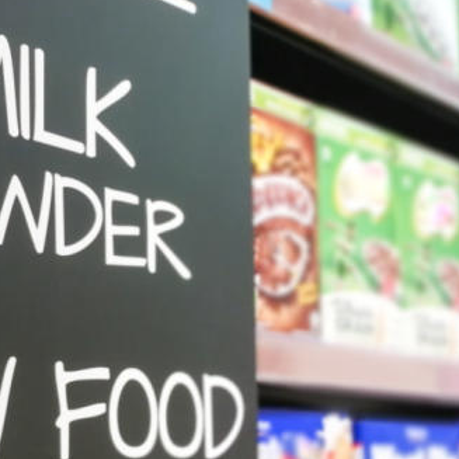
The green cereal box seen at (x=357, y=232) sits 2.43 m from the camera.
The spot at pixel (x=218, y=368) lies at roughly 2.03 m from the camera.
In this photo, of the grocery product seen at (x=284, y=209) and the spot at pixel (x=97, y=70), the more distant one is the grocery product seen at (x=284, y=209).
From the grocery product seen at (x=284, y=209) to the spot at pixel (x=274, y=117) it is 0.11 m.
